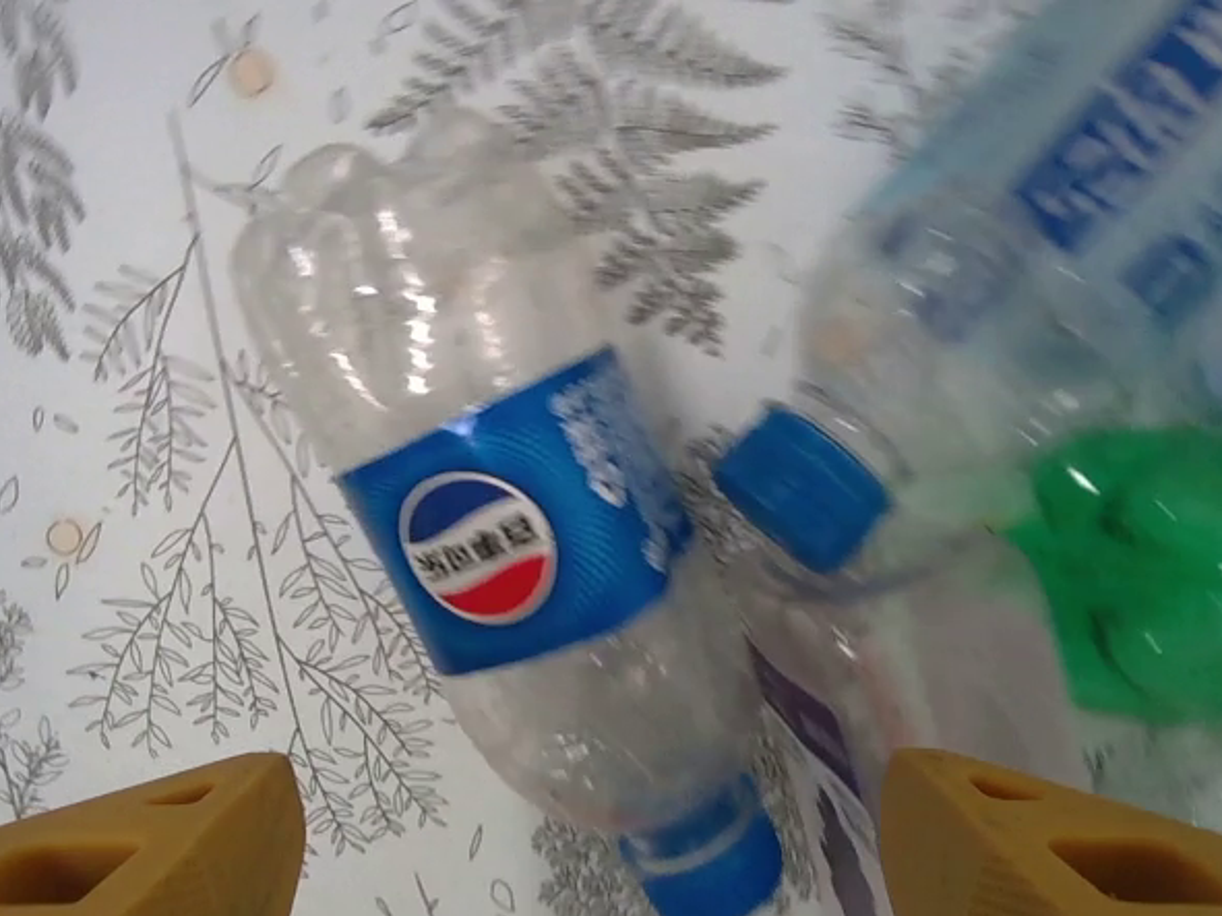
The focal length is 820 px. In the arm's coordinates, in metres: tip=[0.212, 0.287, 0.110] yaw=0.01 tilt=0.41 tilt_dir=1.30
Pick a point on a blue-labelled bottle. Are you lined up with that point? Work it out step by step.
Blue-labelled bottle: pixel (511, 540)
Going straight down, the gripper lands at: (559, 683)
Error right in the image ≈ -0.007 m
Error up in the image ≈ 0.024 m
Image right, in the arm's axes = (cos(yaw), sin(yaw)) = (cos(0.01), sin(0.01)) = (1.000, 0.010)
Image up, in the arm's axes = (-sin(yaw), cos(yaw)) = (-0.010, 1.000)
Move = error right · image right + error up · image up = -0.007 · (1.000, 0.010) + 0.024 · (-0.010, 1.000) = (-0.007, 0.024) m
New position = tip + move = (0.212, 0.287) + (-0.007, 0.024) = (0.205, 0.311) m
Distance to move = √((-0.007)² + 0.024²) = 0.025 m
Lined up (within 0.02 m)? 0.025 ≥ 0.02, so no
